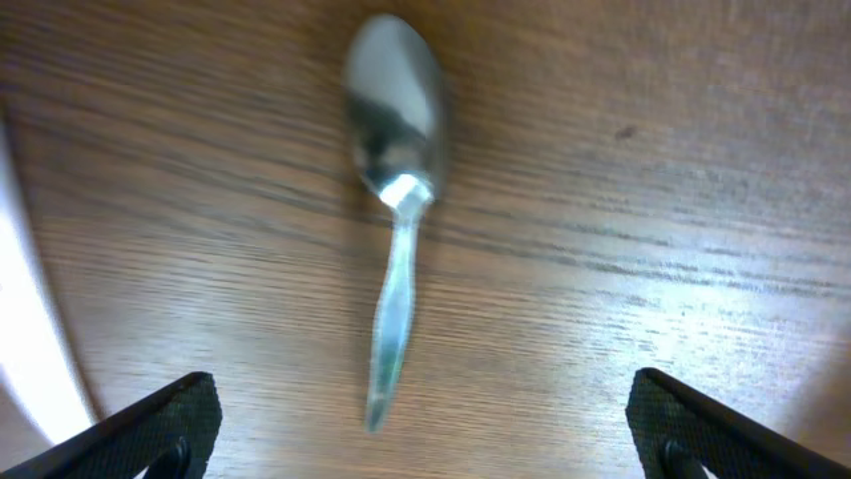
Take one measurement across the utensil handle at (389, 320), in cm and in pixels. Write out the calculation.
Real span ≈ 1.1 cm
Edges: (376, 318), (410, 325)
Apparent span = √((410 - 376)² + (325 - 318)²) = 35 px
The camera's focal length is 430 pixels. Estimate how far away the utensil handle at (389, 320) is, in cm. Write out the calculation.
Distance = focal length × real span / apparent span = 430 × 1.1 / 35 = 13.5 cm
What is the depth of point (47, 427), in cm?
16.0
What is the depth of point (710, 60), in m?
0.103
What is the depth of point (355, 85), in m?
0.103
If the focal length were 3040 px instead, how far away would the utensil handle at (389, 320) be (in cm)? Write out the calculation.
Distance = focal length × real span / apparent span = 3040 × 1.1 / 35 = 95.5 cm
